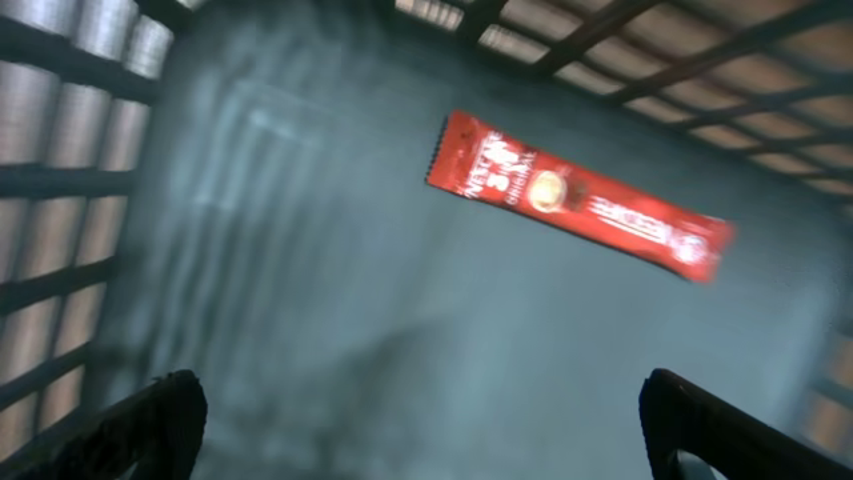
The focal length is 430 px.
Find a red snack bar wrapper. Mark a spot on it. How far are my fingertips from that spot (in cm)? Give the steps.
Where the fingertips would meet: at (422, 393), depth ≈ 9.5 cm
Red snack bar wrapper: at (489, 168), depth ≈ 19.5 cm
Forward = object depth - fingertip depth = 19.5 - 9.5 = 10.0 cm
Right of the fingertips ≈ 2.9 cm
Down from the fingertips ≈ -6.6 cm
Straight-line distance = √(forward² + right² + down²) = √(10.0² + 2.9² + (-6.6)²) = 12.3 cm
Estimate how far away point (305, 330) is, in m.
0.196
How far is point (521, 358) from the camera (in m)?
0.217
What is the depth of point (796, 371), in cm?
24.4
